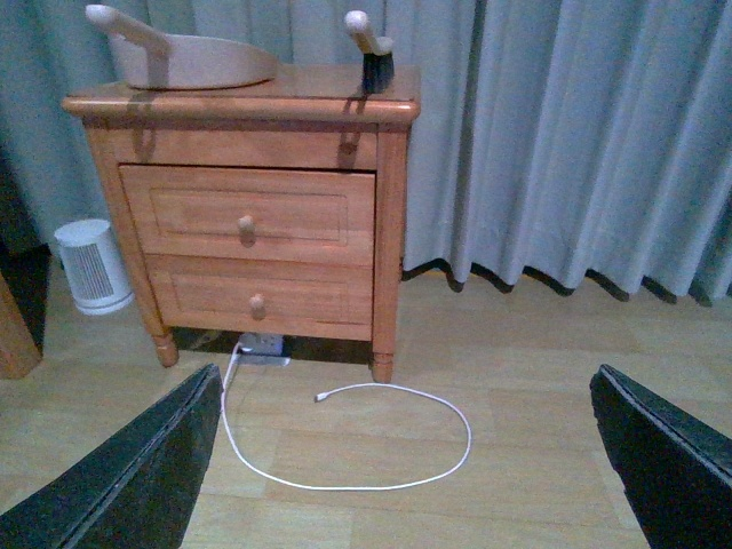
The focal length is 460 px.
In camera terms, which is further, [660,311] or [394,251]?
[660,311]

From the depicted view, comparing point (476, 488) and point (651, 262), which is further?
point (651, 262)

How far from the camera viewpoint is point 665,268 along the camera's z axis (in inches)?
39.60

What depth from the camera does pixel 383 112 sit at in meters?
0.557

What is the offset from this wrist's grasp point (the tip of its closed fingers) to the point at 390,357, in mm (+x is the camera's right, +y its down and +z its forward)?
(34, 114, 700)

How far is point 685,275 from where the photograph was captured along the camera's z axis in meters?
0.966

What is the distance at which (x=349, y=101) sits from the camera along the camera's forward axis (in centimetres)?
55.8

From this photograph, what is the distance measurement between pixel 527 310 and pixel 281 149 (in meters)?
0.724

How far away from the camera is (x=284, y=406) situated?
818mm

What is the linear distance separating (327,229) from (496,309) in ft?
1.861

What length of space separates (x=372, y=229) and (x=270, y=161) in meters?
0.171

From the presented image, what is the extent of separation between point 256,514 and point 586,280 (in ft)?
3.101

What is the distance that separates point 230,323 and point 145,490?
0.747 meters

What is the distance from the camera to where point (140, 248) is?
0.728 metres

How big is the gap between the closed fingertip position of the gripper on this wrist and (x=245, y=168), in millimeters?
600

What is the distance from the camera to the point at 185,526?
8.7 cm

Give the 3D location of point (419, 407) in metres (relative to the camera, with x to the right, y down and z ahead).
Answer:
(0.094, 0.228, 0.812)

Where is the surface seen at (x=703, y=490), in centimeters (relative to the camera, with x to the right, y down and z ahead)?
(5.3, 3.3, 7.1)

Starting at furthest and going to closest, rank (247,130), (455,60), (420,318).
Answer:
1. (420,318)
2. (455,60)
3. (247,130)

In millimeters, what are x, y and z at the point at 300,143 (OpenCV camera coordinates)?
(-88, -181, 605)

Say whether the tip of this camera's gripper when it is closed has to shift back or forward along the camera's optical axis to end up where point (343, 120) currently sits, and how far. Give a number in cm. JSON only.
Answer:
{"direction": "forward", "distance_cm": 47.6}

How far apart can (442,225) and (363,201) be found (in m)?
0.431

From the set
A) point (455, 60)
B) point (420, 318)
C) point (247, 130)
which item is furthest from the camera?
point (420, 318)

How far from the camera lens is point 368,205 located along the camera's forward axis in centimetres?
64.8

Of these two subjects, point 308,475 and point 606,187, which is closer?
point 308,475

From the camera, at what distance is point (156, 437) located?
7.6 cm

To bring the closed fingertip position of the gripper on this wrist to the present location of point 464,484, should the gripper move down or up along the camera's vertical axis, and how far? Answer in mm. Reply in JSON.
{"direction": "down", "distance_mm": 289}
